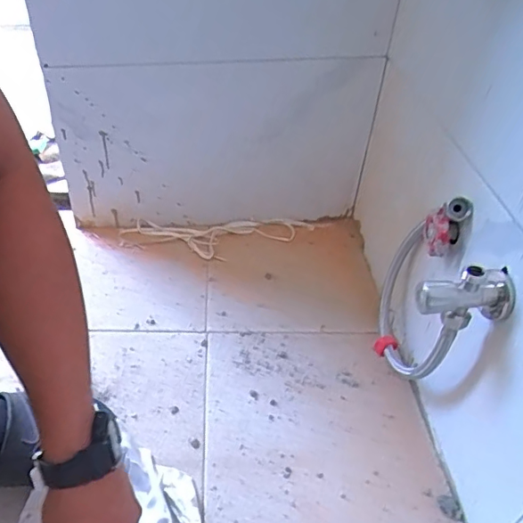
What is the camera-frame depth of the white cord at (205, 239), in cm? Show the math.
Edges: (119, 230), (311, 229)
Physical size across the view ~ 32.6 cm
Size in the image = sqrt((311 - 119)**2 + (230 - 229)**2) = 192 px
Focal length ~ 510 px
Depth = focal length * physical size / size in the image = 510 * 32.6 / 192 = 86.6 cm
